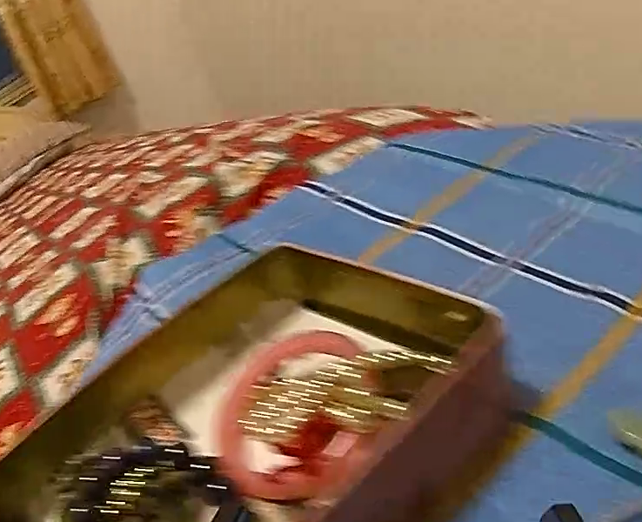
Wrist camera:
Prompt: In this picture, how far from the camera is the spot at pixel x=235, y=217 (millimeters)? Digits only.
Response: 466

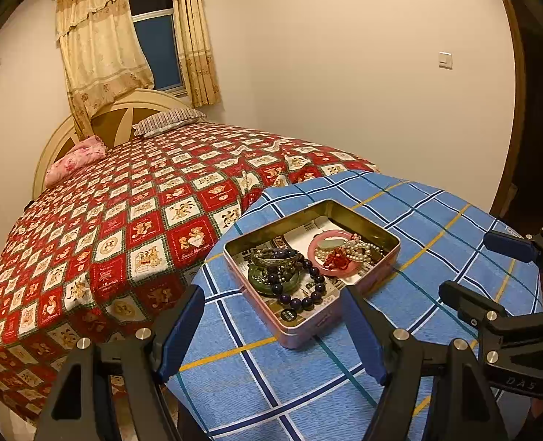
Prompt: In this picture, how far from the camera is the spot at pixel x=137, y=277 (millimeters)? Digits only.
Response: 343

